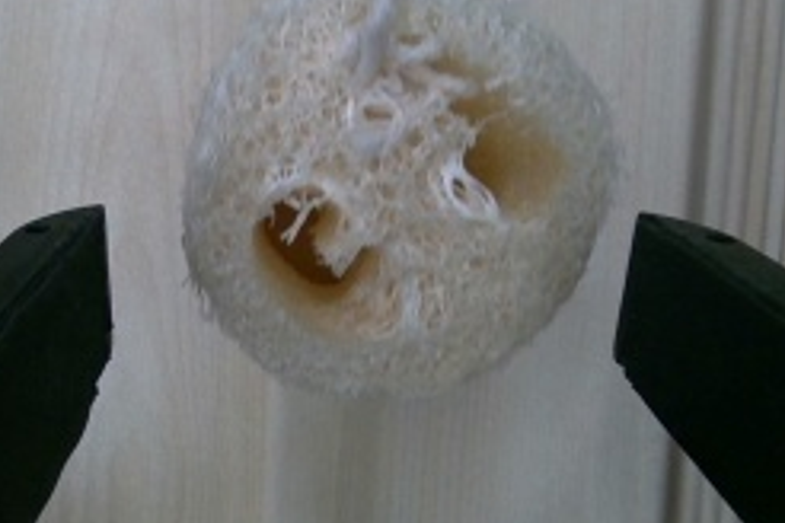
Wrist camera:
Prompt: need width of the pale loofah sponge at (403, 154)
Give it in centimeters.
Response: Edge to edge, the pale loofah sponge at (403, 154) spans 5.8 cm.

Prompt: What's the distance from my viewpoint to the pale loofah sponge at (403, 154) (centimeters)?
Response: Measured from the camera, the pale loofah sponge at (403, 154) is 9.3 cm away.

